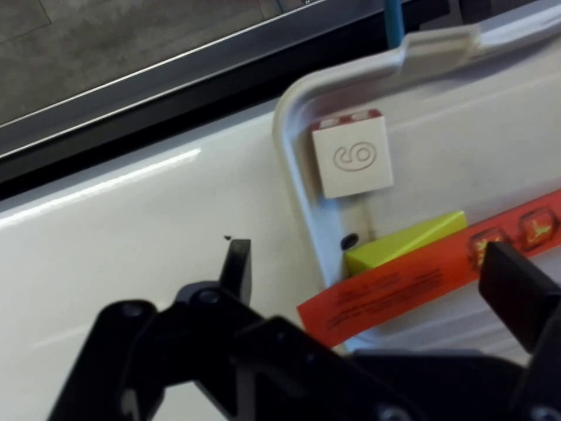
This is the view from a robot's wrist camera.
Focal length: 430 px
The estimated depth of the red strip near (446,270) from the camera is 20.6 centimeters.
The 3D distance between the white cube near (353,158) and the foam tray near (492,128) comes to 7.8 centimeters.
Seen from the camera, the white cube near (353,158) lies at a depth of 19.0 centimeters.
